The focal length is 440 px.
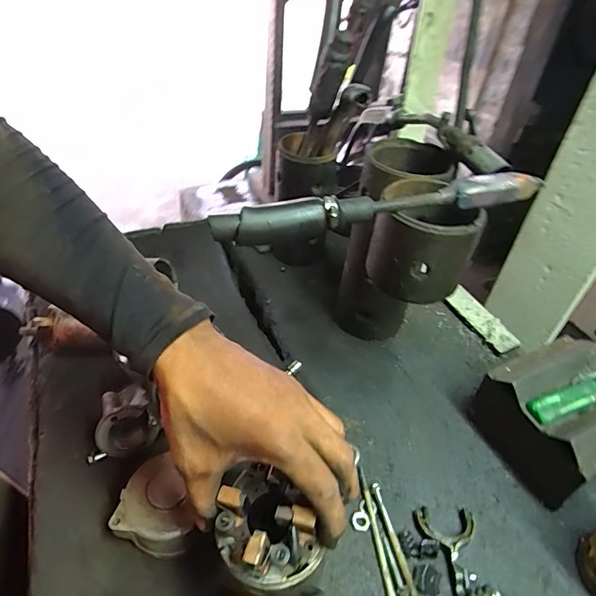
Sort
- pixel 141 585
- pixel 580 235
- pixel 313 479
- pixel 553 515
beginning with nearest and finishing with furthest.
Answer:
pixel 313 479 → pixel 141 585 → pixel 553 515 → pixel 580 235

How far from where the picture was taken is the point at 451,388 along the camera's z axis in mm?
513

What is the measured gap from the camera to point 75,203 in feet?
1.00

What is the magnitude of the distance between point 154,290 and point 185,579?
0.25 meters

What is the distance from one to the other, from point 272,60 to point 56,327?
2421mm

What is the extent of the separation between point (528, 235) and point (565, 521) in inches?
16.18

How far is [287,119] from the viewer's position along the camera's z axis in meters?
2.61

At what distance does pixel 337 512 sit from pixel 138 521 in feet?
0.61

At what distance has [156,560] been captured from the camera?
371mm

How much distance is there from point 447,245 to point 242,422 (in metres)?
0.21

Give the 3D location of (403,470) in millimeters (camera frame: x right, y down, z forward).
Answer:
(105, 170, 435)

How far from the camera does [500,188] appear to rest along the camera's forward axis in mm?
364

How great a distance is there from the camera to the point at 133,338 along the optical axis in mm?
275

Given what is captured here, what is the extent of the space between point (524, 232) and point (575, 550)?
0.44 meters

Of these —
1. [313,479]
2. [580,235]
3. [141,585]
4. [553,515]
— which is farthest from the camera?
[580,235]

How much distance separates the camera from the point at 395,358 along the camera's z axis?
543 millimetres

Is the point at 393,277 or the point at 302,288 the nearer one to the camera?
the point at 393,277

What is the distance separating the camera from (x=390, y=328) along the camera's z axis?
1.758ft

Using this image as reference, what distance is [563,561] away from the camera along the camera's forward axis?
38.4cm

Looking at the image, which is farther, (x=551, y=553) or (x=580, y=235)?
(x=580, y=235)

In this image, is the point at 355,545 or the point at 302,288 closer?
the point at 355,545

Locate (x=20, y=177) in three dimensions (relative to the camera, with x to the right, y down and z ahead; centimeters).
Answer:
(-17.7, -7.7, 28.0)

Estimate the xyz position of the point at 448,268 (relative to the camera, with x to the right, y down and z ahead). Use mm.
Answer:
(127, -25, 370)
